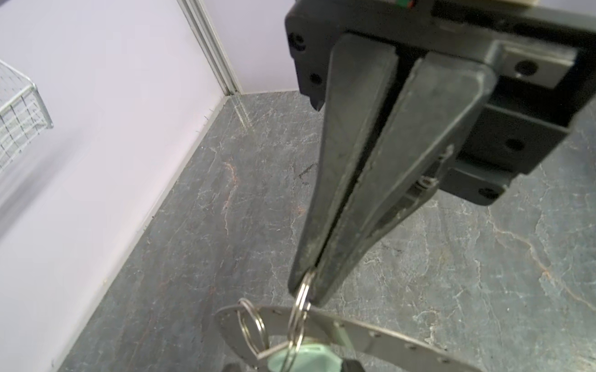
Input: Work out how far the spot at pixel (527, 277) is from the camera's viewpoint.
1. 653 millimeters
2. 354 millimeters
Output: 2
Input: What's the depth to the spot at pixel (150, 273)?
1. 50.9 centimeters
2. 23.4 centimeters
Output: 1
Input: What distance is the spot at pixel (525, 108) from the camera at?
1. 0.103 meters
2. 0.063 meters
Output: 1
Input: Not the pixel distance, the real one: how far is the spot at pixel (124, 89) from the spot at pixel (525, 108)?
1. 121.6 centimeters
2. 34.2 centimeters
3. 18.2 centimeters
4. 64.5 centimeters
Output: 4
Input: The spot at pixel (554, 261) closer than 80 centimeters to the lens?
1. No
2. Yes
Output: 2
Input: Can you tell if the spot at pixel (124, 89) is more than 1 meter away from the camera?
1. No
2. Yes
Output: 1
